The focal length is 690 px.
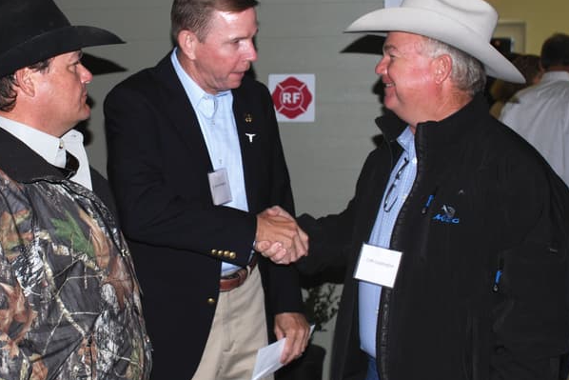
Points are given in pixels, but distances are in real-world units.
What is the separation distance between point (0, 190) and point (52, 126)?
31 cm

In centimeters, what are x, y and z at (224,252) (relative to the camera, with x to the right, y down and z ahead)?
(-19, 20, 221)

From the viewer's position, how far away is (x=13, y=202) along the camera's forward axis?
1521 millimetres

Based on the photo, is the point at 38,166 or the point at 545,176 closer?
the point at 38,166

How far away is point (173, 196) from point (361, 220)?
62 centimetres

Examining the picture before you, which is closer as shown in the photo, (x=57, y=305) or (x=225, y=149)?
(x=57, y=305)

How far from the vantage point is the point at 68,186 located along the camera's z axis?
1.67m

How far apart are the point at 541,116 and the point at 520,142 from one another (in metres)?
2.71

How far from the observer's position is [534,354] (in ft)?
5.90

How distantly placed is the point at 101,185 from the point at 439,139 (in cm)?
100

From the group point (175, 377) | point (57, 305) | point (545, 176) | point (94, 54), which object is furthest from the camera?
point (94, 54)

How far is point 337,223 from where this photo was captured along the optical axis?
269 centimetres

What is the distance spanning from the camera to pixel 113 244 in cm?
173

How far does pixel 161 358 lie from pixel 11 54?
1.13m

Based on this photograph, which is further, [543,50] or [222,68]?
[543,50]

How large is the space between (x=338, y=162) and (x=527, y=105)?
1344 millimetres

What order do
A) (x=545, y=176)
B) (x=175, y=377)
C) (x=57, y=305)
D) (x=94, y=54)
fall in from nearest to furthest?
(x=57, y=305)
(x=545, y=176)
(x=175, y=377)
(x=94, y=54)

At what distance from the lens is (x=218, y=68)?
233 cm

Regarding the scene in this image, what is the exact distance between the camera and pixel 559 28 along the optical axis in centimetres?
1256

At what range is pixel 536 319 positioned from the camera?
5.91 ft

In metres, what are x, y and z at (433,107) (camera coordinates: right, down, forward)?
(0.45, -0.25, 2.10)

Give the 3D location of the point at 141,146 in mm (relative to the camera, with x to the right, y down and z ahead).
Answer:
(-470, -143, 2255)

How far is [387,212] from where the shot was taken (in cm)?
219
